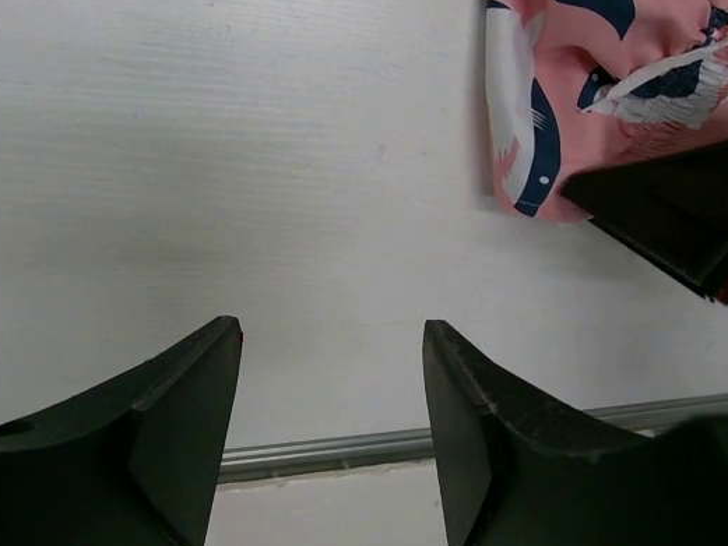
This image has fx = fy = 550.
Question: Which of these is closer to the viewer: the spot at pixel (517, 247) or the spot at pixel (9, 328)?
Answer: The spot at pixel (9, 328).

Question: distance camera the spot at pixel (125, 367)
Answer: About 29.9 cm.

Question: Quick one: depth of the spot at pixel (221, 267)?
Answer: About 29.1 cm.

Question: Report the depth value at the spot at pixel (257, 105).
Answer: About 25.9 cm.

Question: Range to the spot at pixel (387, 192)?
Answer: About 30.3 cm.

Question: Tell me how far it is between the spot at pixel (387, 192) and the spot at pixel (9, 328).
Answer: About 20.6 cm.

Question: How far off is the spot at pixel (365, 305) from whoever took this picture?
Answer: About 33.3 cm.

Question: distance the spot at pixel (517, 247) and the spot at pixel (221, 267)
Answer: About 18.4 cm.

